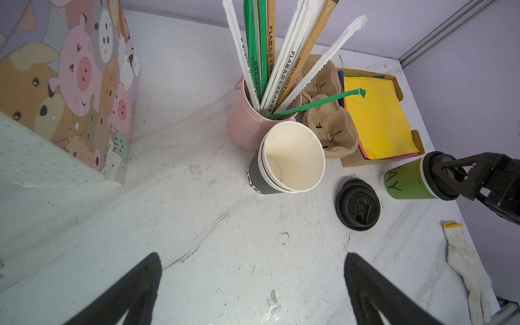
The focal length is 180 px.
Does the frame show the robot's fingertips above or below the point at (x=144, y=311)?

In the frame, the robot's fingertips are above the point at (x=144, y=311).

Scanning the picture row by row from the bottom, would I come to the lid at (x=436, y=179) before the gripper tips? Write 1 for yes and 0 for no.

0.

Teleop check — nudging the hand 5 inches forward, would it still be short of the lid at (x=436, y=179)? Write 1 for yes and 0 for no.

1

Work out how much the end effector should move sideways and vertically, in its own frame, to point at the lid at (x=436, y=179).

The sideways and vertical offset from the gripper's axis to the lid at (x=436, y=179) is 13.0 inches right and 3.7 inches down.

